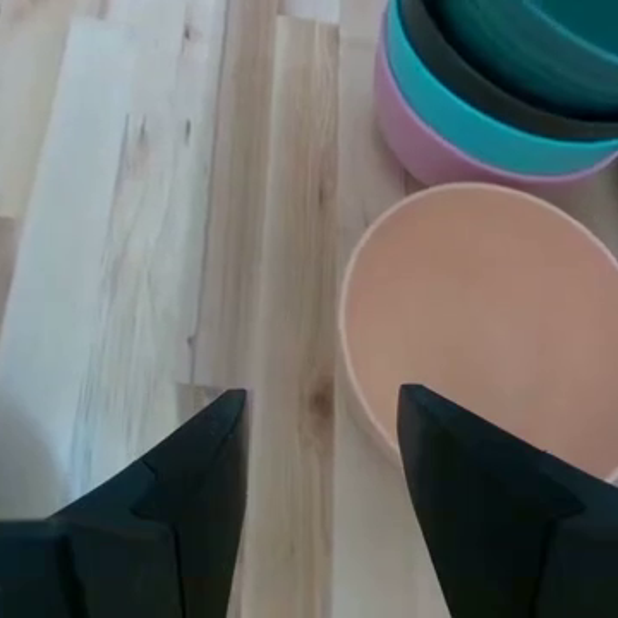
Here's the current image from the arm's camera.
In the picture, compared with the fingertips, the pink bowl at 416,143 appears higher.
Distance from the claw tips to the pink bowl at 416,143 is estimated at 9.3 in.
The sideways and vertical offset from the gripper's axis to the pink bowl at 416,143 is 2.8 in to the right and 1.6 in up.
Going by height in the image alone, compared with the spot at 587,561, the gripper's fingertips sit higher.
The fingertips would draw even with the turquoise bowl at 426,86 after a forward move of 7.9 in.
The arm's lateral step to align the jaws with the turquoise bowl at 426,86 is 2.6 in to the right.
